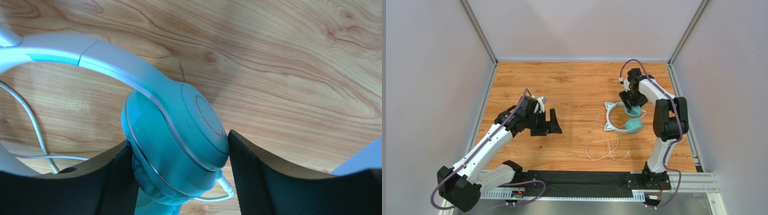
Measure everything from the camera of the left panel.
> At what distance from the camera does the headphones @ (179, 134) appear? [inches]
3.9
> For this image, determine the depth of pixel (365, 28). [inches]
5.9
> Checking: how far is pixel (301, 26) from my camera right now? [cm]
14.3
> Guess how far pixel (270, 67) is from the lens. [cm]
16.3
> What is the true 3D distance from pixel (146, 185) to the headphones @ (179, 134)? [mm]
33
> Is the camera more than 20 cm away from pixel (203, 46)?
no
